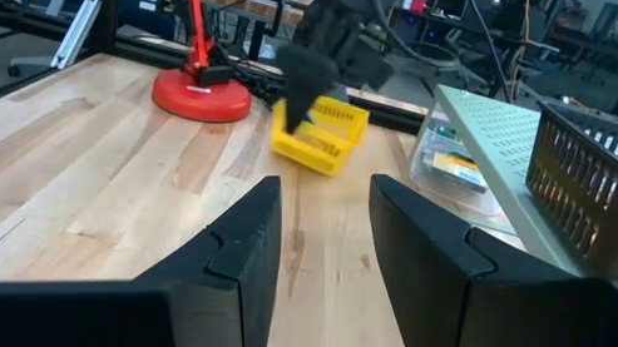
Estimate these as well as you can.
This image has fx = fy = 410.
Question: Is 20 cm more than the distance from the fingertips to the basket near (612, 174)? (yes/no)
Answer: Yes.

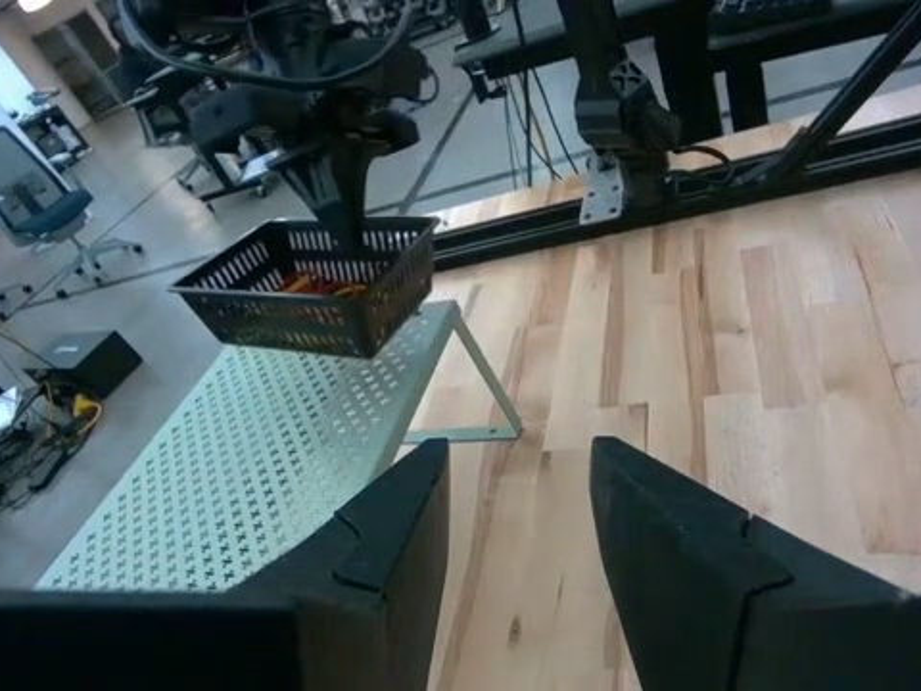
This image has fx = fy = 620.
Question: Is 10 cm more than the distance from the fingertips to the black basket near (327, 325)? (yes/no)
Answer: No.

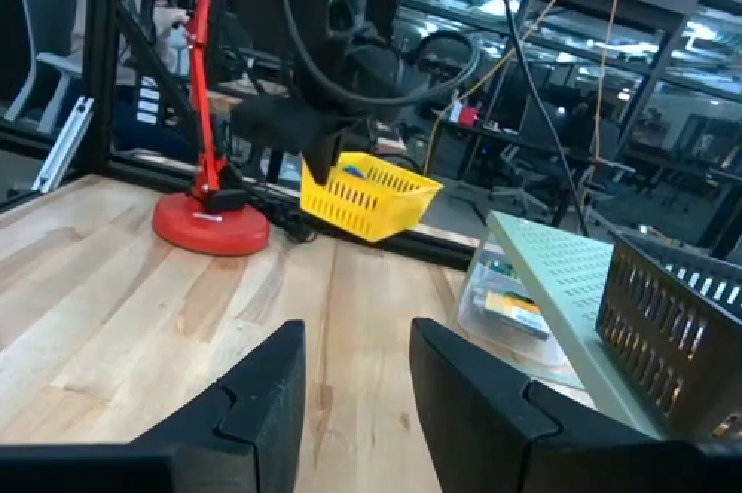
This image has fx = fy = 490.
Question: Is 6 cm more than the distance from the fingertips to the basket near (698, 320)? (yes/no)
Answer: No.

